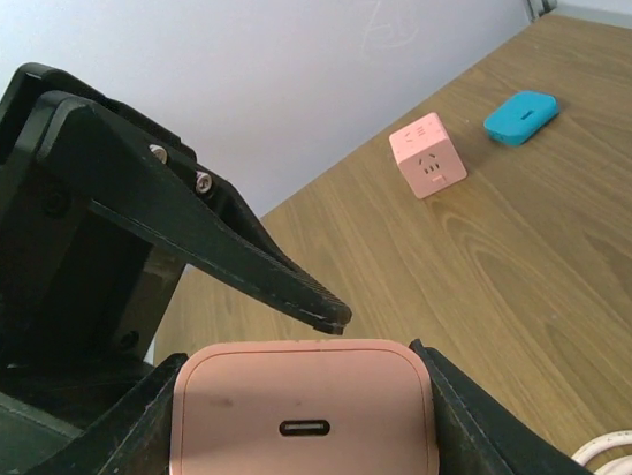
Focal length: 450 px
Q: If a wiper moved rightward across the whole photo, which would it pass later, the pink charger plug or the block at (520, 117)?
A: The block.
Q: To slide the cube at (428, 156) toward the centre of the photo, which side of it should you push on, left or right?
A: Right.
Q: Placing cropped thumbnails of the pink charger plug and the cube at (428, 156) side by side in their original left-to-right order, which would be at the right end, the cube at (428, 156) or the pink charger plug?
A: The cube.
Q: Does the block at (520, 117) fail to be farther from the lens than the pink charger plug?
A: No.
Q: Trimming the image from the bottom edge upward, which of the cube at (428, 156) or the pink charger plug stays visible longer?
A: The cube.
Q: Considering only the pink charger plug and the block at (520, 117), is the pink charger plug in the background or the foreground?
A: The foreground.
